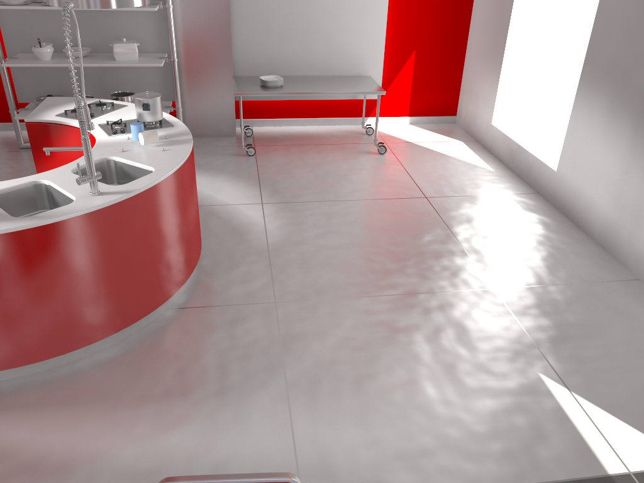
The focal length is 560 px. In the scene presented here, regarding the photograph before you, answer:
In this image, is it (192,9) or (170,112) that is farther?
(170,112)

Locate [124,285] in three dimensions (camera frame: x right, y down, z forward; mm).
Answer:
(-1092, 241, 3080)

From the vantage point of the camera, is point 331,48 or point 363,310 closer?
point 363,310

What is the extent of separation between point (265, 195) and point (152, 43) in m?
2.27

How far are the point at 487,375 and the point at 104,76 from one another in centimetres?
504

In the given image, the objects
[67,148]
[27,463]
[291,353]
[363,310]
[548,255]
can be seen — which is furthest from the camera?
[548,255]

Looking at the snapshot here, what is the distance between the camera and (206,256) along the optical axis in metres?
4.09

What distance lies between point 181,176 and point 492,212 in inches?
110

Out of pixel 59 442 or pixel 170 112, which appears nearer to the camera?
pixel 59 442

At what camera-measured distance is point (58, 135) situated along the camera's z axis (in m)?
4.01

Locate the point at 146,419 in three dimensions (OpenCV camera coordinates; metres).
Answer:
(-0.86, 0.87, 2.73)

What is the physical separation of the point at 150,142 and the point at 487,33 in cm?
430

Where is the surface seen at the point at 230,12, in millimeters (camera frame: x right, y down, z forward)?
(-953, -2382, 5811)

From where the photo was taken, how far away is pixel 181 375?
3.00m

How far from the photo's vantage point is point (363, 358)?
3169 mm

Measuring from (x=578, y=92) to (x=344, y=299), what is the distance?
271cm

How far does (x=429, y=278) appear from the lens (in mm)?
3917

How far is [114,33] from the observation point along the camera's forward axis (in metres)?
5.80

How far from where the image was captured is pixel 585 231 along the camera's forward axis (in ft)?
15.1

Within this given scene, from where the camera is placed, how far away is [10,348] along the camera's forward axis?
9.25 ft

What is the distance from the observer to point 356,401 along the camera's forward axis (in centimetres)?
287

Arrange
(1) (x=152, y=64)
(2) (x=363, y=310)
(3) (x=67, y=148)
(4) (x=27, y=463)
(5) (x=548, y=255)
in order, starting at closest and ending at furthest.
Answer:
(4) (x=27, y=463) < (3) (x=67, y=148) < (2) (x=363, y=310) < (5) (x=548, y=255) < (1) (x=152, y=64)

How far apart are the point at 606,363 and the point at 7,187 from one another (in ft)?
11.3
